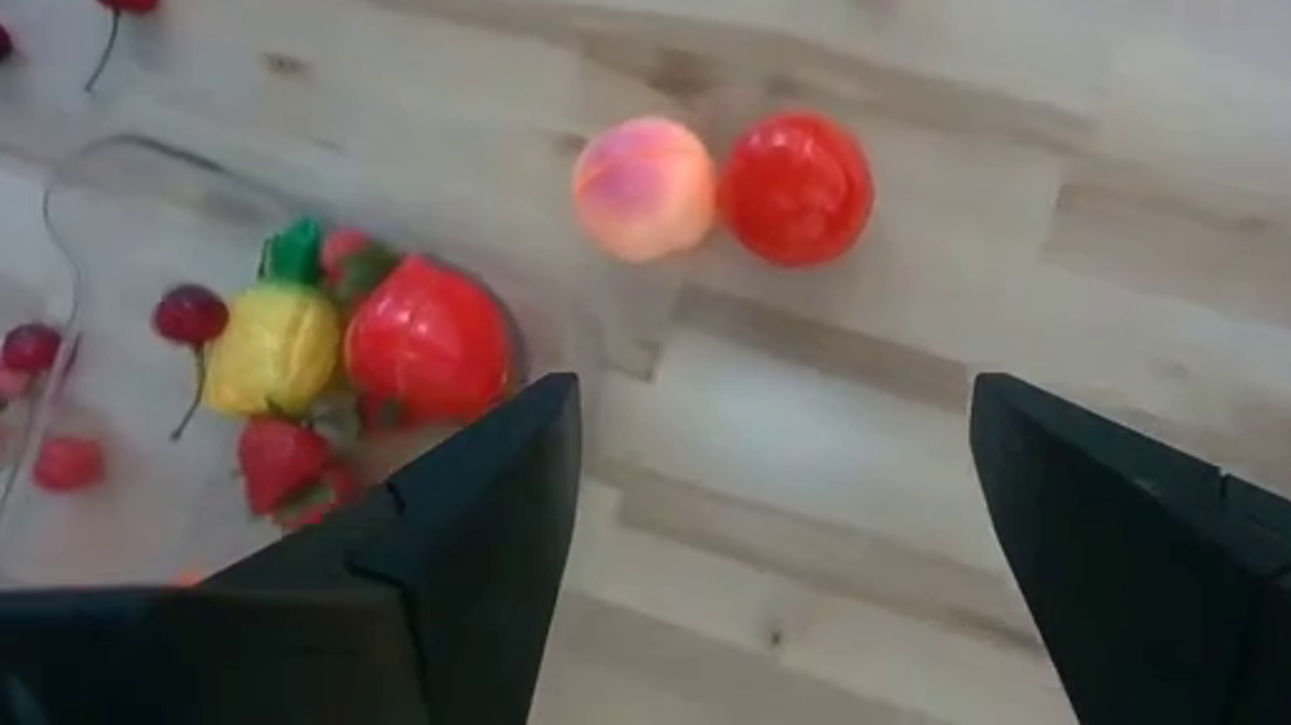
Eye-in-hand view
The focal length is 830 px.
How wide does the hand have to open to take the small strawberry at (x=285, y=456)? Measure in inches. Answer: 1.1 inches
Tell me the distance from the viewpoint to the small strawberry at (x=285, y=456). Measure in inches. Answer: 12.0 inches
